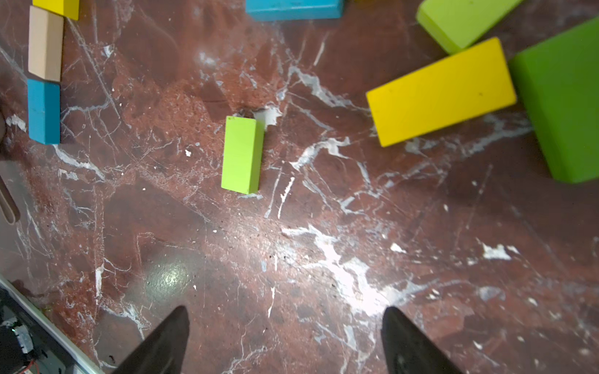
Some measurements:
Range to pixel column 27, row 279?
12.9 in
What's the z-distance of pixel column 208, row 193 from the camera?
8.0 in
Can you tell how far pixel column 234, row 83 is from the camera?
7.0 in
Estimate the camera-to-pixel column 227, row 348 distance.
8.7 in
